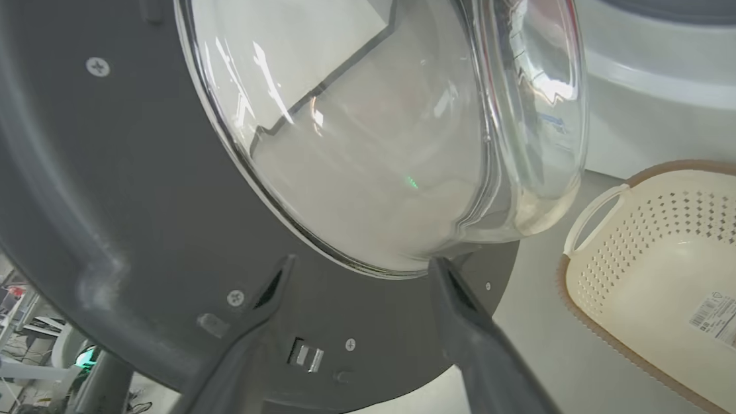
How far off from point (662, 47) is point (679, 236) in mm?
221

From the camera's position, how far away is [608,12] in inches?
14.50

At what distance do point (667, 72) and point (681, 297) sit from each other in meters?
0.272

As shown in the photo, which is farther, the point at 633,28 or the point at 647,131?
the point at 647,131

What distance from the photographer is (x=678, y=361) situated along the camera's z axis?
1.210 feet

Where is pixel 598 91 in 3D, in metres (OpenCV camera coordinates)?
(0.301, -0.151, 0.446)

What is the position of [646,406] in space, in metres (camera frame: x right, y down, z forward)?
(0.373, 0.265, 0.407)

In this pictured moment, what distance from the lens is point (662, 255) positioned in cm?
41.3

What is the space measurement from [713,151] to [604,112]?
132 mm

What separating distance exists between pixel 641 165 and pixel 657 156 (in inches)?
1.69

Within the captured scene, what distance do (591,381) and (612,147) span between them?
0.360 metres

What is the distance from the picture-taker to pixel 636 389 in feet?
1.399

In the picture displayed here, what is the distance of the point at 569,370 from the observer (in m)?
0.496

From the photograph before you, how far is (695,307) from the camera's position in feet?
1.317

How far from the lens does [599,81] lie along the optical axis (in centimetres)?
43.3

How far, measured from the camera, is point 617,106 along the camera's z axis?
1.459 ft

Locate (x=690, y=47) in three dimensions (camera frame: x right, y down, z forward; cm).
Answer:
(32.2, -16.0, 33.4)

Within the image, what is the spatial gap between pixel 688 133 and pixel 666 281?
0.182 m

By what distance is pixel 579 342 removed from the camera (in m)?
0.512
